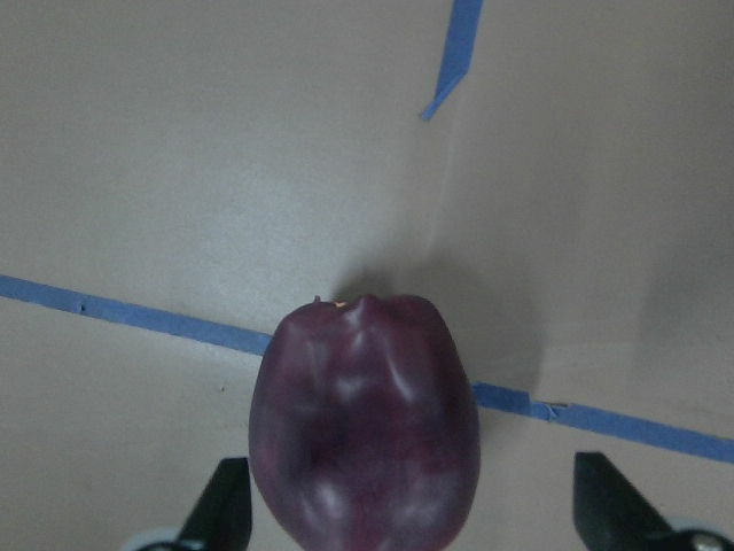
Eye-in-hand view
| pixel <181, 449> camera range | 9.4 inches. |
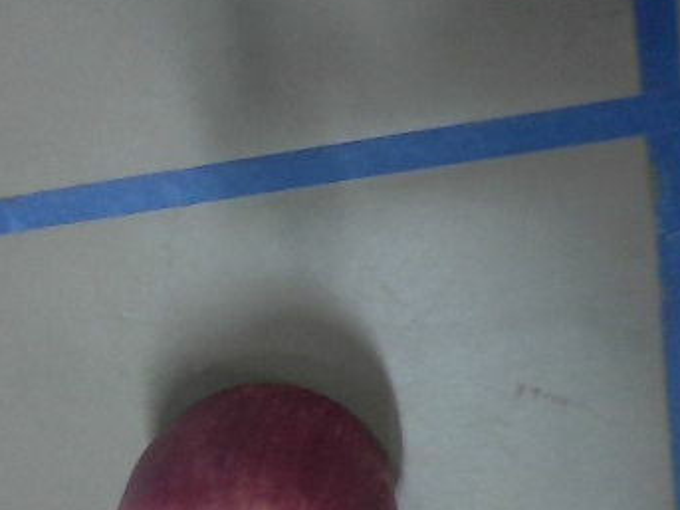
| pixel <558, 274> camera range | 9.1 inches. |
